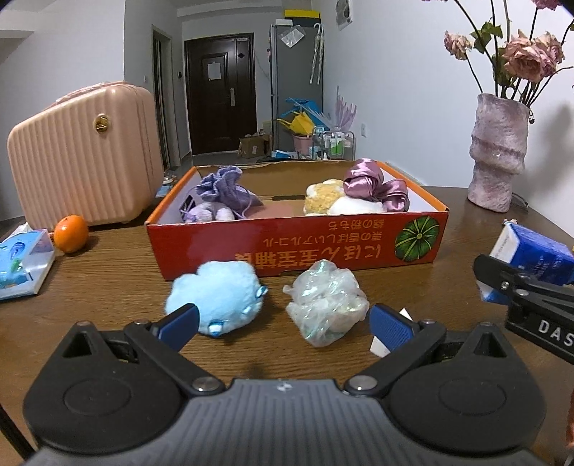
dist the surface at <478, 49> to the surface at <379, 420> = 0.54 metres.
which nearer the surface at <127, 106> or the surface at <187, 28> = The surface at <127, 106>.
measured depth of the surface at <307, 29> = 2.19 metres.
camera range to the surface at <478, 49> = 0.28 metres.
